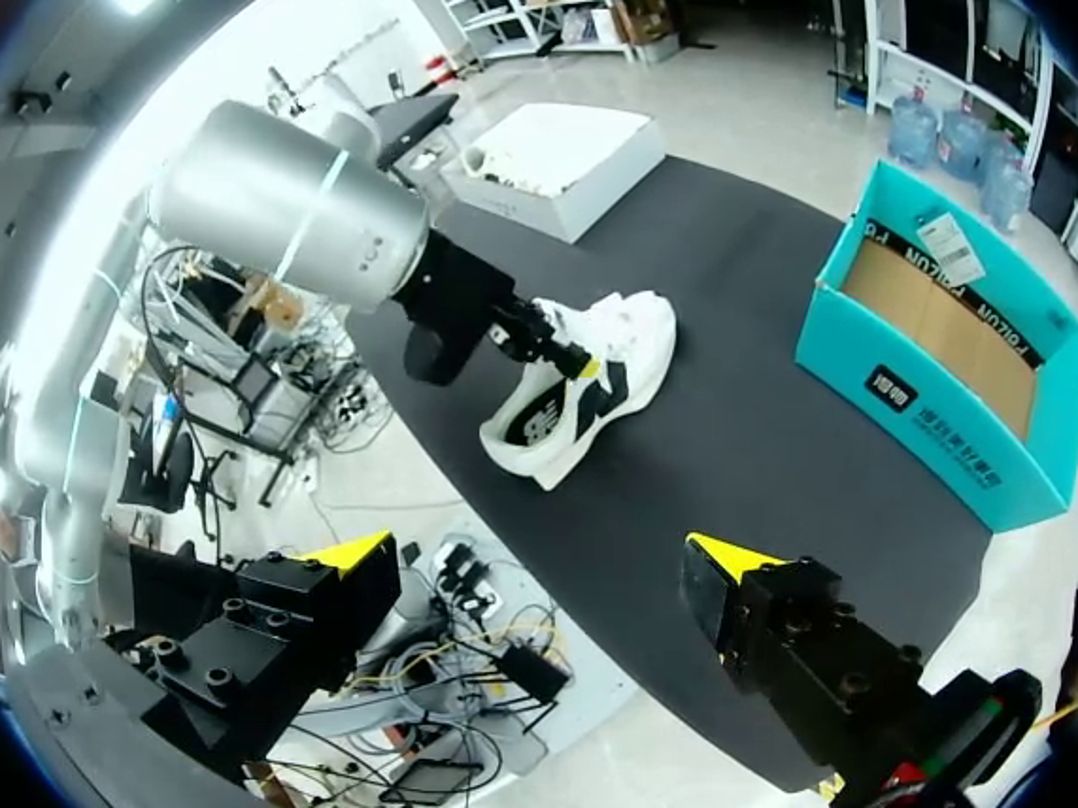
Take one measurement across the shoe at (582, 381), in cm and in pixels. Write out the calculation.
True size ≈ 24.5 cm
Endpoints: (538, 482), (620, 295)
Size in the image = √((620 − 538)² + (482 − 295)²) = 204 px
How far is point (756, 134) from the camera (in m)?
1.64
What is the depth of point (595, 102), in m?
2.33
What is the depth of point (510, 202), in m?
0.67
